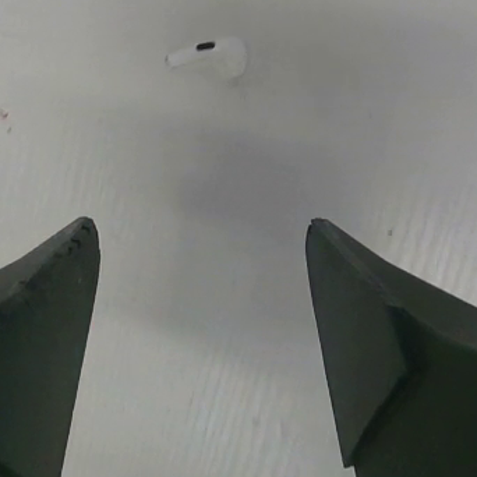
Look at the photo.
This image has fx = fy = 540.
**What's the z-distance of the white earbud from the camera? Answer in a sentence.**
The estimated depth of the white earbud from the camera is 0.224 meters.

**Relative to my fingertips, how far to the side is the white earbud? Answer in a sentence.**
The lateral move that lines the hand up with the white earbud is 0.007 meters right.

